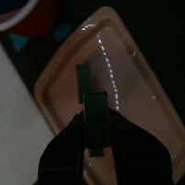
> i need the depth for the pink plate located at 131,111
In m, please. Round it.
Approx. 0.21 m.
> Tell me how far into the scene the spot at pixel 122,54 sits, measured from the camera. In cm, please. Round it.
Approx. 21 cm.
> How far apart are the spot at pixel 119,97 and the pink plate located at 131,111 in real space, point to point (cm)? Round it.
Approx. 2 cm.
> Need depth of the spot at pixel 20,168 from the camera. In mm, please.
Approx. 218 mm.
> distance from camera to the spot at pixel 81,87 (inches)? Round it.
Approx. 7 in.
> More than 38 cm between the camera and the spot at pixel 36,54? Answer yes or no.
No.
